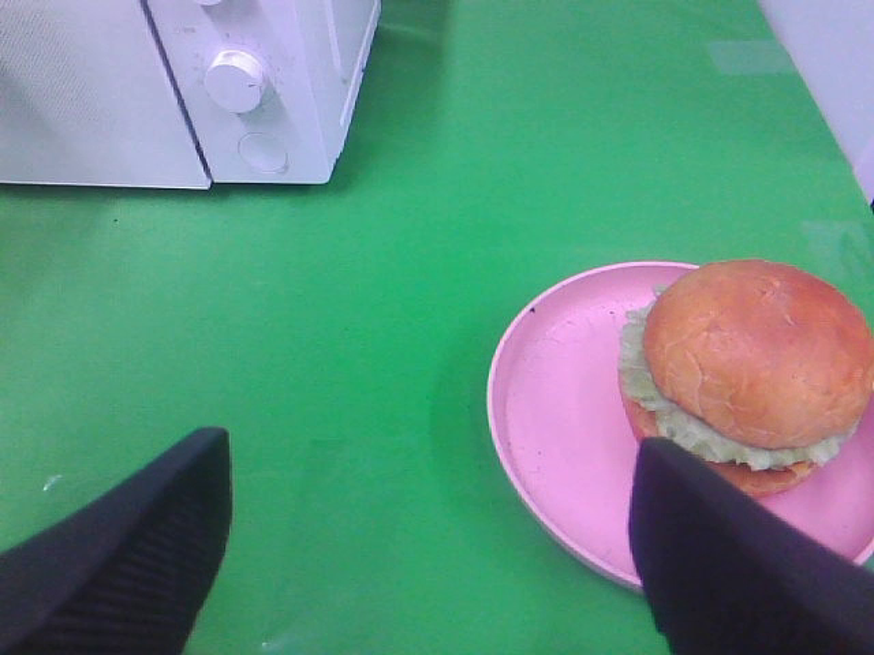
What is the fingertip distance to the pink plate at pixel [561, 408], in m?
roughly 0.289m
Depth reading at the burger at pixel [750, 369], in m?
roughly 0.306m
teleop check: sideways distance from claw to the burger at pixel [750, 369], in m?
right: 0.143m
